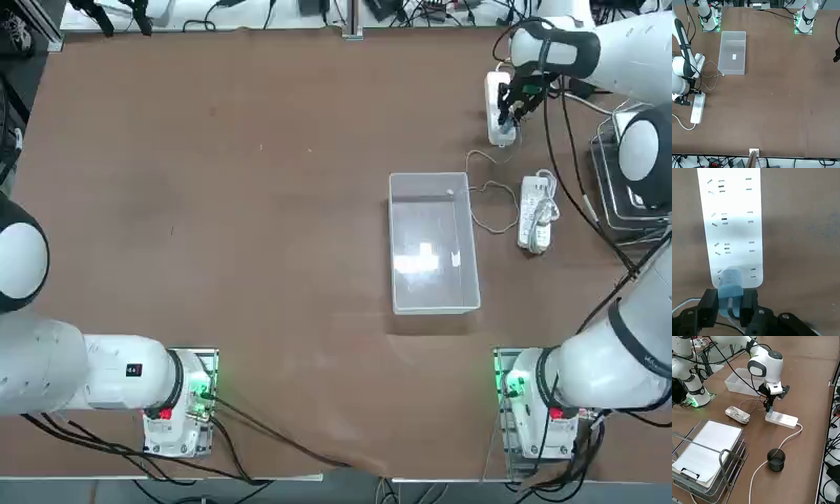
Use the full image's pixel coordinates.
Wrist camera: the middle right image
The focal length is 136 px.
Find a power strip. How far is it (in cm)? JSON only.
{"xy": [731, 220], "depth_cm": 18.8}
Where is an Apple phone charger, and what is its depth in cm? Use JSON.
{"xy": [729, 288], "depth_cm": 12.9}
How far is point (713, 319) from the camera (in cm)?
10.9
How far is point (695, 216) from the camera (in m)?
0.206
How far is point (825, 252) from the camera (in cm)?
22.7
